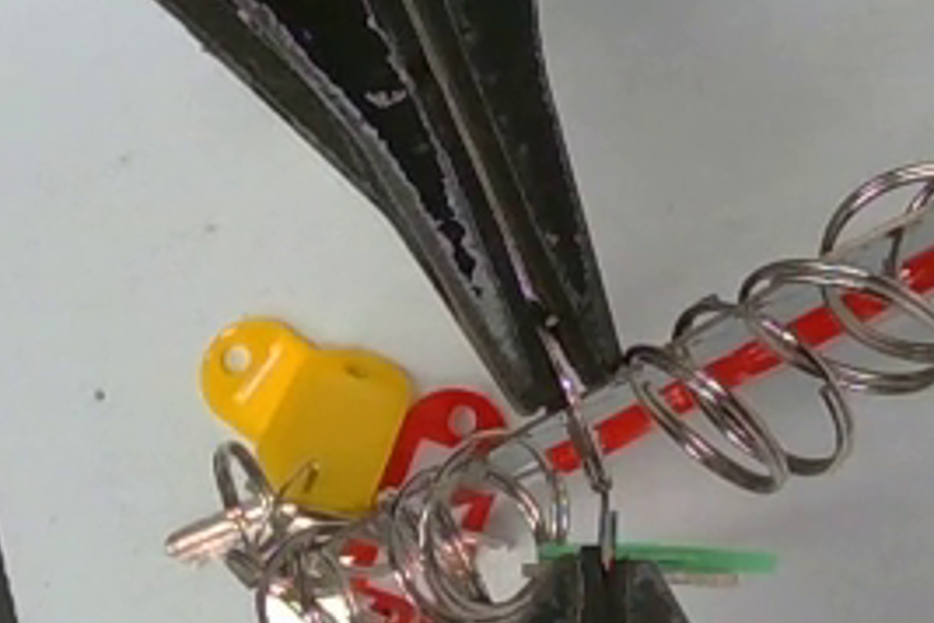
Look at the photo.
Verify: width of the yellow tag at column 309, row 404 > 1.9 inches? Return a boolean.
Answer: False
What distance is the yellow tag at column 309, row 404 from the camera at? Tell me briefly.
Answer: 10.5 inches.
longest dimension the yellow tag at column 309, row 404
Answer in a sentence.
Answer: I make the yellow tag at column 309, row 404 about 1.6 inches.
